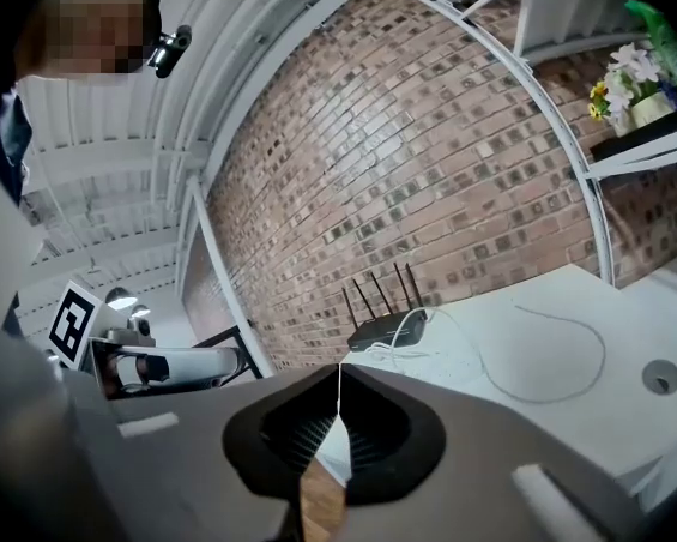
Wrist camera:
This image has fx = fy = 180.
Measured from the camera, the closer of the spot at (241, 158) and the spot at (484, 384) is the spot at (484, 384).
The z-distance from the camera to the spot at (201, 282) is 96.8 inches.
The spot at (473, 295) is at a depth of 21.8 inches.
